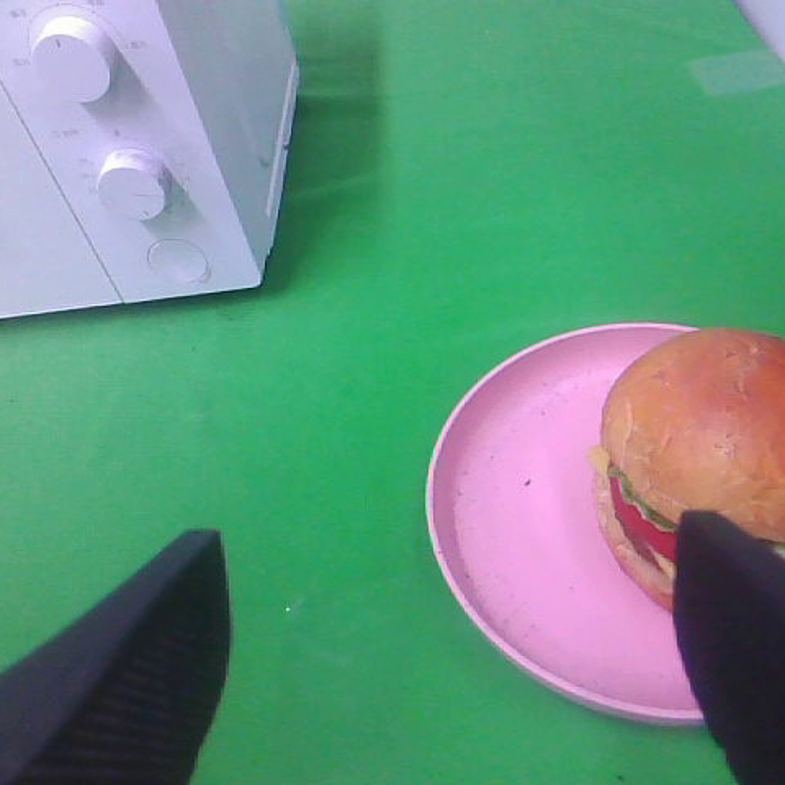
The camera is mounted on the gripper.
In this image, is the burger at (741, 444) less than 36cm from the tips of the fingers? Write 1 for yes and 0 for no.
1
